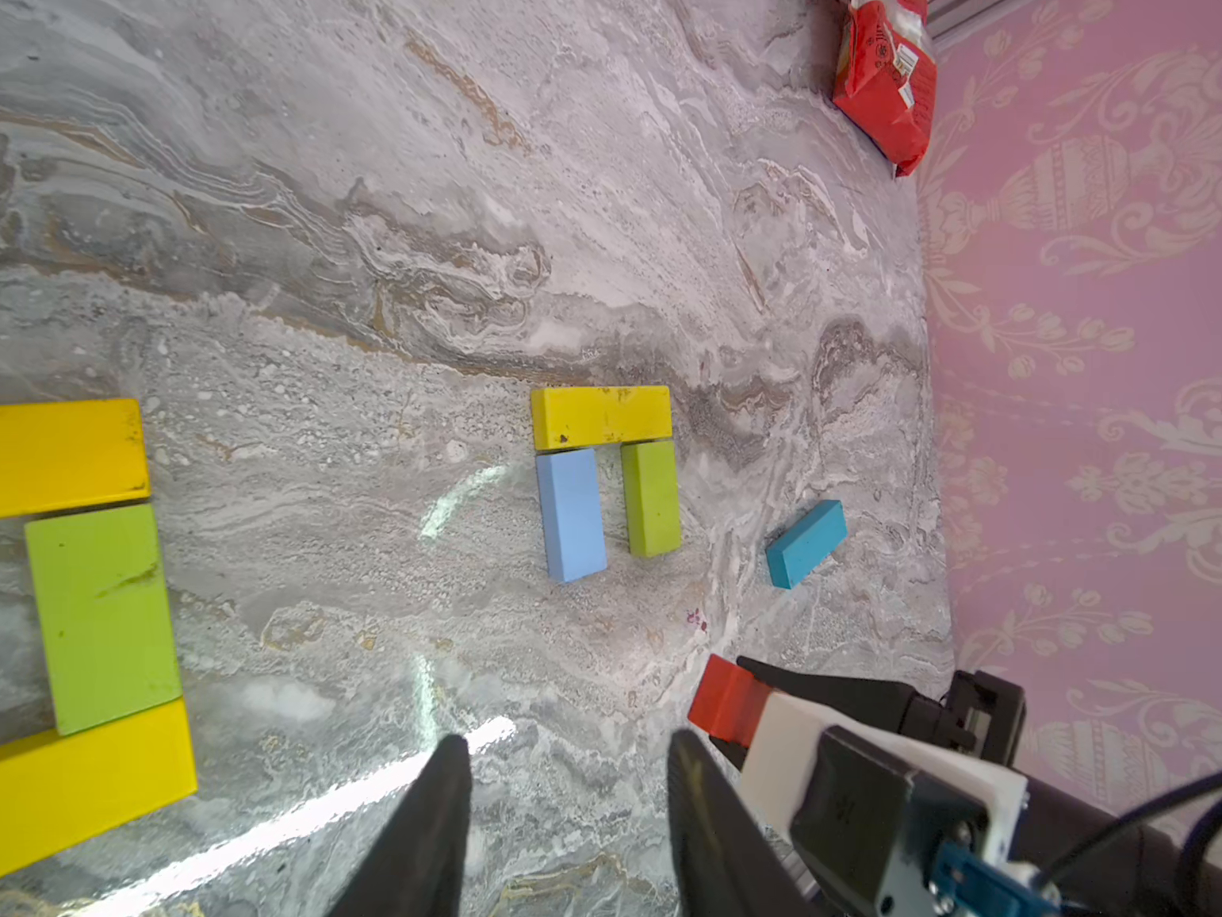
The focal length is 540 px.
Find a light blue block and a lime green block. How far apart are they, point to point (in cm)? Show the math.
Light blue block: at (568, 470), depth ~ 27.0 cm
Lime green block: at (97, 566), depth ~ 16.2 cm
Offset in the image plane ~ 14.5 cm
Depth offset = 27.0 - 16.2 = 10.8 cm
Distance = sqrt(offset in the image plane**2 + depth offset**2) = sqrt(14.5**2 + 10.8**2) = 18.1 cm
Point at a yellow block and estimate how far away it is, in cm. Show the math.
Position in the image: (2, 807)
Edges: (30, 737), (69, 847)
Size in the image = sqrt((69 - 30)**2 + (847 - 737)**2) = 117 px
Physical size ~ 3.2 cm
Distance = focal length * physical size / size in the image = 540 * 3.2 / 117 = 14.8 cm
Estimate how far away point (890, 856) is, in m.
0.119
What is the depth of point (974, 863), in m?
0.119
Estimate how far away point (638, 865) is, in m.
0.309
